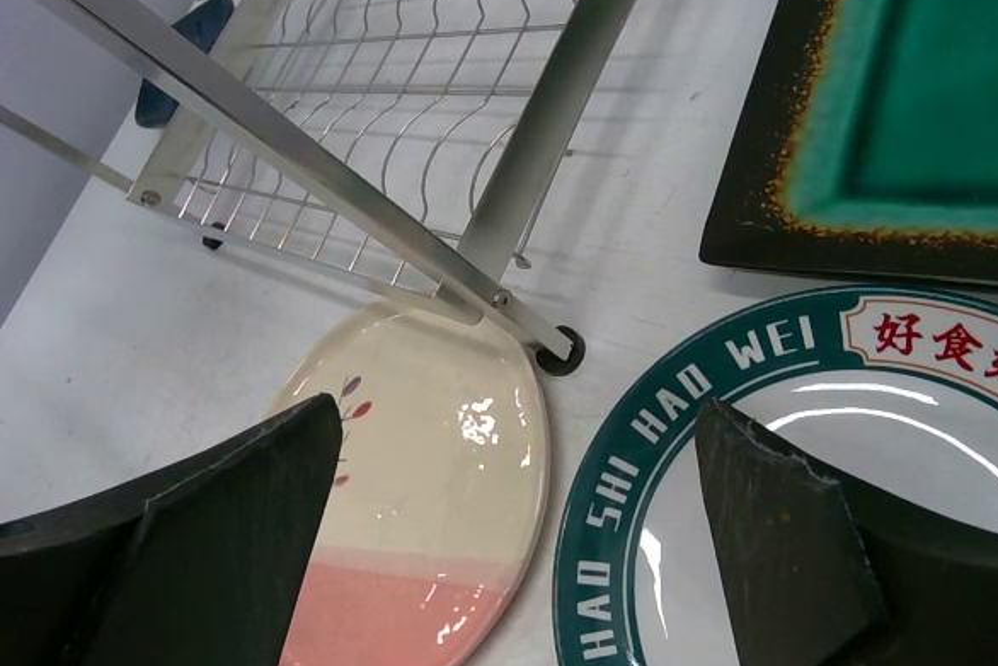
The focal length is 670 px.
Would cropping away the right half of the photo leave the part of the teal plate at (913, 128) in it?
No.

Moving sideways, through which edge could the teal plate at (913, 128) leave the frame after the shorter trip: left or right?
Right.

